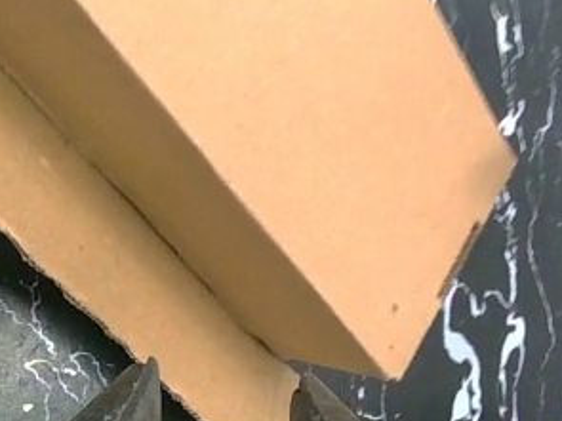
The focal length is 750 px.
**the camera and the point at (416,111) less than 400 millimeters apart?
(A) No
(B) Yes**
(B)

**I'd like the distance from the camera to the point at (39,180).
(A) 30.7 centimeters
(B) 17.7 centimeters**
(B)

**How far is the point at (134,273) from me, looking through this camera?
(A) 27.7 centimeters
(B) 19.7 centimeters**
(B)

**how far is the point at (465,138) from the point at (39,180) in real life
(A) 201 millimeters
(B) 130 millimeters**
(B)

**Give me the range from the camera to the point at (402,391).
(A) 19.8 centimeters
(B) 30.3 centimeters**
(B)

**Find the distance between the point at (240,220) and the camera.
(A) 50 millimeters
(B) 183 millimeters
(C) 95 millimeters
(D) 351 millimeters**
(B)

